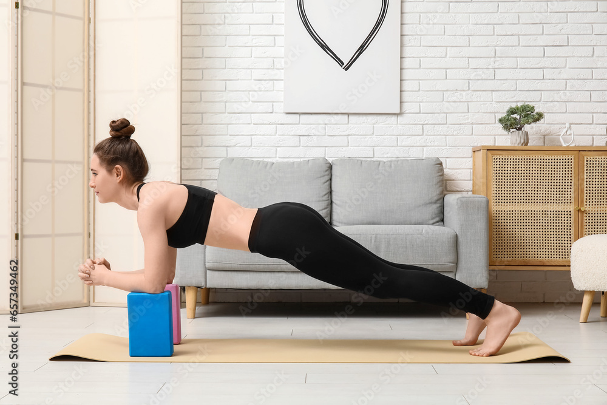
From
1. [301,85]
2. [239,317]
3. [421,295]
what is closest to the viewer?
[421,295]

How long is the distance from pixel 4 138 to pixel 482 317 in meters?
2.70

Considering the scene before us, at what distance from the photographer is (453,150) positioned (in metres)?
3.30

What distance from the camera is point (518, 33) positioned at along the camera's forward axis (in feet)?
10.8

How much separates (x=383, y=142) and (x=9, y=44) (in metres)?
2.33

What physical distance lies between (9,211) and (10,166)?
254mm

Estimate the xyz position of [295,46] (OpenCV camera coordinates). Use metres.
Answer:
(-0.05, -1.04, 3.27)

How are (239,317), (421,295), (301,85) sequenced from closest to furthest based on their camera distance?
1. (421,295)
2. (239,317)
3. (301,85)

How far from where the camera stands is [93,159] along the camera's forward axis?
1.78 metres

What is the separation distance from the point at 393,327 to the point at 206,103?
1897mm

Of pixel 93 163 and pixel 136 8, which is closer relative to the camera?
pixel 93 163

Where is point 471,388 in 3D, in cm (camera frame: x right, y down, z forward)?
(54, 59, 156)

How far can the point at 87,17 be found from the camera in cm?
302

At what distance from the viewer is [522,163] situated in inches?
115

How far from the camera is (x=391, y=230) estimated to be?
8.66 ft

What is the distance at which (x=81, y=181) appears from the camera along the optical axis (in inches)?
119

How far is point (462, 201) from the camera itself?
8.77 ft

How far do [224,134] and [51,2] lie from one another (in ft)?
4.16

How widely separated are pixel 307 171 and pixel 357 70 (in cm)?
80

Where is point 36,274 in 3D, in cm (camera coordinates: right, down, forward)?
(-156, 42, 286)

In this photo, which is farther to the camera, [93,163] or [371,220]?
[371,220]

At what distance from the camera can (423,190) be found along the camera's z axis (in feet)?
9.84

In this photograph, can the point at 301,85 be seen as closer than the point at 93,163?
No
